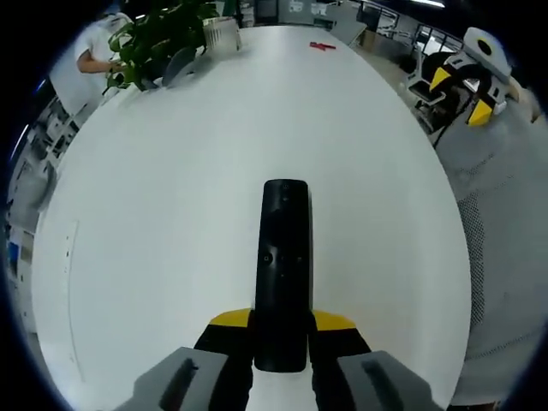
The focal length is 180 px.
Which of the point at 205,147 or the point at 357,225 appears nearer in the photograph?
the point at 357,225

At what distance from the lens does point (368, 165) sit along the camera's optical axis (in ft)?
0.590

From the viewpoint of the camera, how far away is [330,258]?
0.472ft

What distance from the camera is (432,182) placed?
0.175 meters

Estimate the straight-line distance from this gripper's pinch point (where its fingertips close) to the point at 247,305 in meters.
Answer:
0.031

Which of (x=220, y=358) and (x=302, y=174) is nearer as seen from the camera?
(x=220, y=358)

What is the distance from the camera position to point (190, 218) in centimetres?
15.5

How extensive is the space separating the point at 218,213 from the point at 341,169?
12.9cm

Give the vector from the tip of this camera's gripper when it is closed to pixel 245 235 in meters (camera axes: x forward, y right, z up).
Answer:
(0.026, -0.029, 0.037)

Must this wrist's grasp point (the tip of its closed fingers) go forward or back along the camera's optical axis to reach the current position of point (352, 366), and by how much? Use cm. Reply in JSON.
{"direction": "back", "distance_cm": 7.9}

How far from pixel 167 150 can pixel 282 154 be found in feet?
0.502

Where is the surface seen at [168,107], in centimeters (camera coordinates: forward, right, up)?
(23.4, -21.1, 20.5)

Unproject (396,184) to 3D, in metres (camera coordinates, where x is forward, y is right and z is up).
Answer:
(0.172, 0.128, 0.039)

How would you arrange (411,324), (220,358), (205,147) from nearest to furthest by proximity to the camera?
(220,358) → (411,324) → (205,147)

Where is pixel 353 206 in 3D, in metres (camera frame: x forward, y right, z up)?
(0.161, 0.066, 0.012)

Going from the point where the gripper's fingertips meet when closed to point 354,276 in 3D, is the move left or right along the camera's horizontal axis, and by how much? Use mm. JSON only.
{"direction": "right", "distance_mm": 63}

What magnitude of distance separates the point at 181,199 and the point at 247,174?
2.91 inches

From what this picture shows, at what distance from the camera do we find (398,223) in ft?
0.509

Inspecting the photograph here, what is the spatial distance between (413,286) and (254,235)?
159 millimetres

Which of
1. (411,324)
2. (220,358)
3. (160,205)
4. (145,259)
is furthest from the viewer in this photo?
(160,205)

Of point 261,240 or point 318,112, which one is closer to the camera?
point 261,240

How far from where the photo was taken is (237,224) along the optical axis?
0.154m

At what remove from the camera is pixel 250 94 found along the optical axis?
0.758 feet

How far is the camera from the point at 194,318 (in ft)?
0.404

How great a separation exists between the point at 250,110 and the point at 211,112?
6.1cm

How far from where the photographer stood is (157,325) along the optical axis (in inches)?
4.58

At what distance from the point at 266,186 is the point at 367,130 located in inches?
6.57
